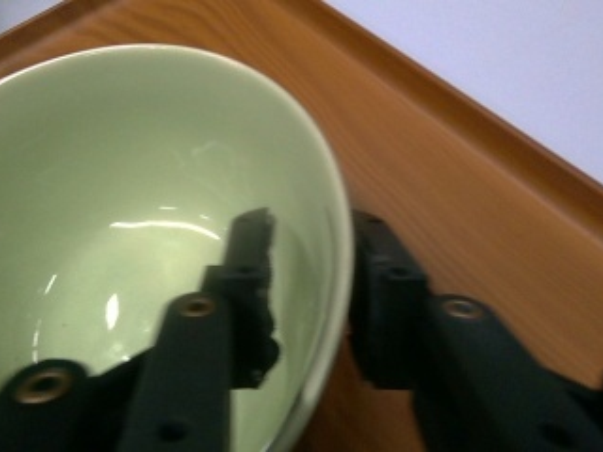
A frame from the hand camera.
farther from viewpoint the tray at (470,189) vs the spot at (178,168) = tray at (470,189)
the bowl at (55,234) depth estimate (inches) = 4.7
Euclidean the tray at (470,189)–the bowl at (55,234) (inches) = 5.5
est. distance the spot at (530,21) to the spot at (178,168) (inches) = 6.8
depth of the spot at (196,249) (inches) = 5.3
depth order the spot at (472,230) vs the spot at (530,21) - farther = spot at (530,21)
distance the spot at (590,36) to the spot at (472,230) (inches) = 4.5
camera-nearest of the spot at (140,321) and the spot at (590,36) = spot at (140,321)
